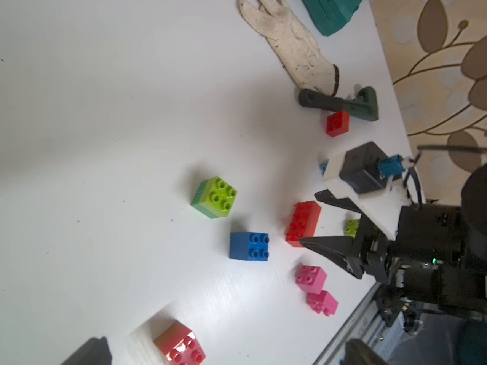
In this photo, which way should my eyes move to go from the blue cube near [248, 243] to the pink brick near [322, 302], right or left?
right

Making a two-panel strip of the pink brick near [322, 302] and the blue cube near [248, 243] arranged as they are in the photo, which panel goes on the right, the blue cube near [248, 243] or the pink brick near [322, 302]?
the pink brick

